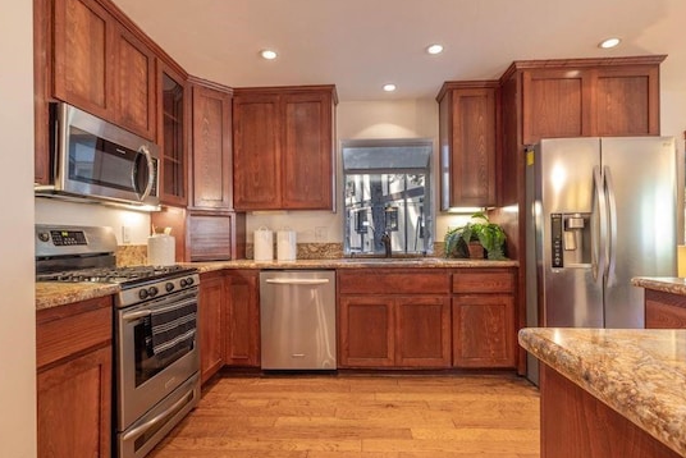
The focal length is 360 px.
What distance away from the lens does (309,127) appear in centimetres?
322

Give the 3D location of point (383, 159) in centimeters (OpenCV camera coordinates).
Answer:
(42, -70, 367)

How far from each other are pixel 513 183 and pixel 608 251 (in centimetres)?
82

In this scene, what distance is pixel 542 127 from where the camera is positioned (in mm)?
2742

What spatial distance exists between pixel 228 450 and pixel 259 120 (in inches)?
100

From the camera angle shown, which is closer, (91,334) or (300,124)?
(91,334)

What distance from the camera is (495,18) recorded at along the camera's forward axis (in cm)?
222

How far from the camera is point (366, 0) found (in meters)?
2.07

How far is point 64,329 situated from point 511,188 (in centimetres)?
294

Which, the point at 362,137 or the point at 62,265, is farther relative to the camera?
the point at 362,137

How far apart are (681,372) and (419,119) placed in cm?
331

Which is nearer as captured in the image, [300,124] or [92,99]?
[92,99]

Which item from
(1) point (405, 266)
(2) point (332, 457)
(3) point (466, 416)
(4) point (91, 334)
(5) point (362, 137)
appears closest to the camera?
(4) point (91, 334)

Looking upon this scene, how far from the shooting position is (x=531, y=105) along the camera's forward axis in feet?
9.01

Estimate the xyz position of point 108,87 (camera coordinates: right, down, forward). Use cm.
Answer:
(-133, -80, 210)

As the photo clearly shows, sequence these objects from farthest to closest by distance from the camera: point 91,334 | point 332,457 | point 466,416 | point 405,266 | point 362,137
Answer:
point 362,137
point 405,266
point 466,416
point 332,457
point 91,334

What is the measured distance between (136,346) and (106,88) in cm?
145

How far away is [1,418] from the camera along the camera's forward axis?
108cm

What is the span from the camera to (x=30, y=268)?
1.23 meters

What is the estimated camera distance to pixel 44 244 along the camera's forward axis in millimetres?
1906

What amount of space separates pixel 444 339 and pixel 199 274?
74.1 inches

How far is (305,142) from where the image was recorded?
3.23m

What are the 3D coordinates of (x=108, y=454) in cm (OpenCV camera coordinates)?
(-103, 99, 155)
